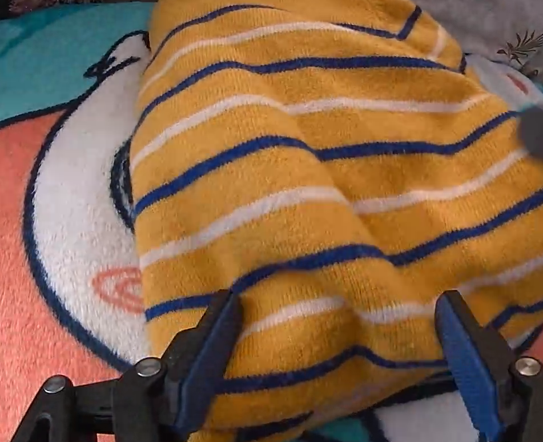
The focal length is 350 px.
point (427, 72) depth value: 13 centimeters
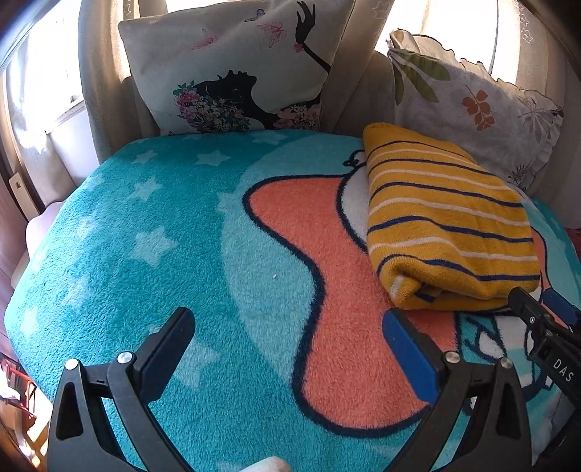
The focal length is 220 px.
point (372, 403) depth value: 11 centimeters
